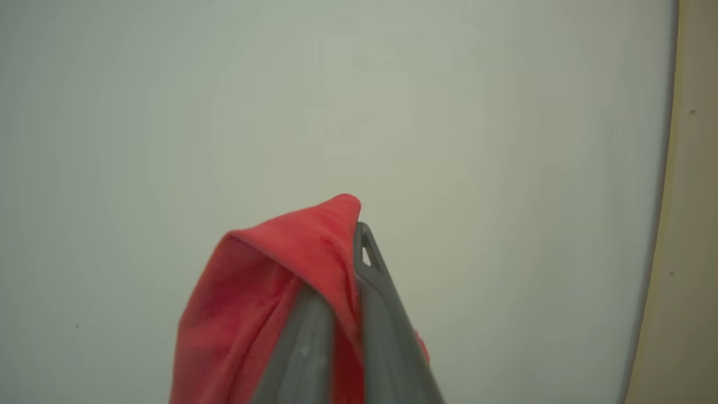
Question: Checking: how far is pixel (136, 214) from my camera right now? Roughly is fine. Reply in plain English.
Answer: I'd say 40 cm.

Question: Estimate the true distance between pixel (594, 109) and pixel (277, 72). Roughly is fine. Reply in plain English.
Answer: I'd say 57 cm.

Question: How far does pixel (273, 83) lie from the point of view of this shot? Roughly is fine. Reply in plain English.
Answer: 41 cm.

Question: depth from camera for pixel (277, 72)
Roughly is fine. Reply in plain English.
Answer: 41 cm or so.

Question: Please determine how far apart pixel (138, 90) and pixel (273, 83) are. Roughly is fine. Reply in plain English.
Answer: I'd say 20 cm.

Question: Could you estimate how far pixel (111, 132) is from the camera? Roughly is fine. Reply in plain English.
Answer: 39 cm from the camera.

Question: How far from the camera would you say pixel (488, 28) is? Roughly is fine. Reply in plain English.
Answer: Close to 45 cm.

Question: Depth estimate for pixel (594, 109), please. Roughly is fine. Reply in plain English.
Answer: Approximately 49 cm.

